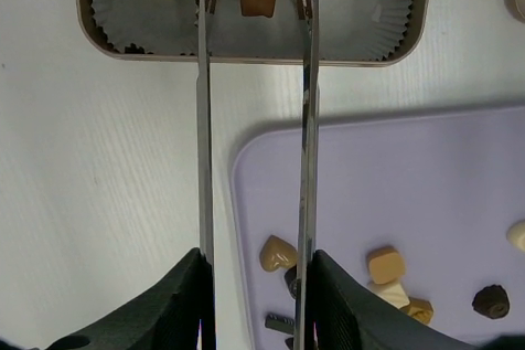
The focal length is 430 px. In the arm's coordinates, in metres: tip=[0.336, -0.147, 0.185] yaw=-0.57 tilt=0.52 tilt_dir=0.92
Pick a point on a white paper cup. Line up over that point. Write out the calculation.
White paper cup: pixel (354, 17)
Where the gripper would land: (248, 147)
Gap right in the image ≈ 0.070 m
Gap up in the image ≈ 0.086 m
Image right, in the arm's axes = (cos(yaw), sin(yaw)) = (cos(-0.57), sin(-0.57)) = (0.842, -0.540)
Image up, in the arm's axes = (-sin(yaw), cos(yaw)) = (0.540, 0.842)
Move = gap right × image right + gap up × image up = 0.070 × (0.842, -0.540) + 0.086 × (0.540, 0.842) = (0.105, 0.035) m
Goal = tip + move = (0.336, -0.147) + (0.105, 0.035) = (0.441, -0.112) m
Length of the move = √(0.105² + 0.035²) = 0.111 m
Already lined up (within 0.02 m)? 0.111 ≥ 0.02, so no
